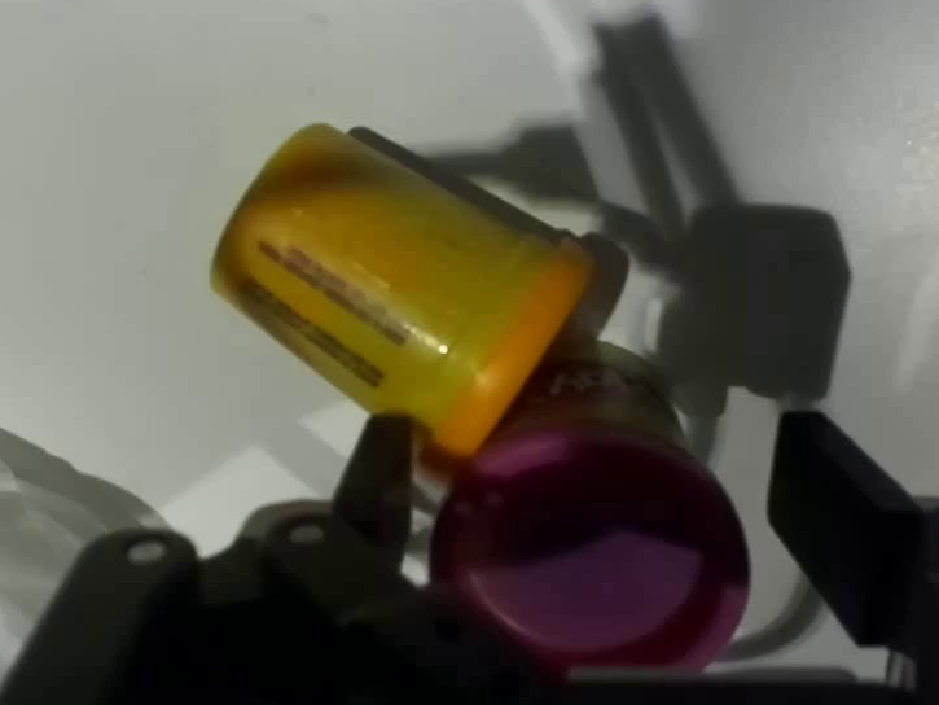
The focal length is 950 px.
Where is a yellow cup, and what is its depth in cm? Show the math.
Position in the image: (407, 293)
Edge pixels: (248, 193), (537, 363)
Span in the image = √((537 − 248)² + (363 − 193)²) = 335 px
Physical span ≈ 6.0 cm
Depth = focal length × physical span ÷ span in the image = 950 × 6.0 ÷ 335 = 17.0 cm
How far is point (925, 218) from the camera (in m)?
0.176
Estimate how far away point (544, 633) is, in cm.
15.4
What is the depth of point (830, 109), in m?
0.172
